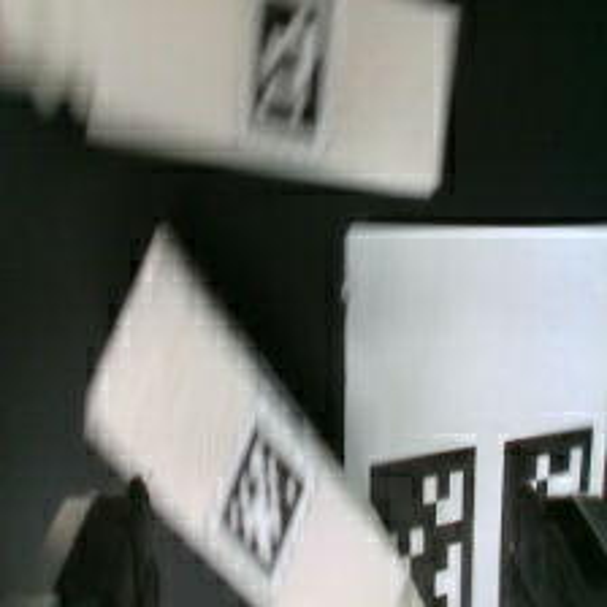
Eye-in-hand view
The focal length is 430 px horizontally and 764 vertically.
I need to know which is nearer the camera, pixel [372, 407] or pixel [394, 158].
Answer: Pixel [394, 158]
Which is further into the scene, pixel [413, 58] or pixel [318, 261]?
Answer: Pixel [318, 261]
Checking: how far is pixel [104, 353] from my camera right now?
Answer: About 5.7 in
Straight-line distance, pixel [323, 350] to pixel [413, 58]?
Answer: About 2.6 in
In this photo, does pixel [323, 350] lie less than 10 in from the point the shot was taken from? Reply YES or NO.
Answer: YES
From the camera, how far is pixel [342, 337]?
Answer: About 6.5 in
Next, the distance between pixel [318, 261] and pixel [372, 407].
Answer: About 1.6 in
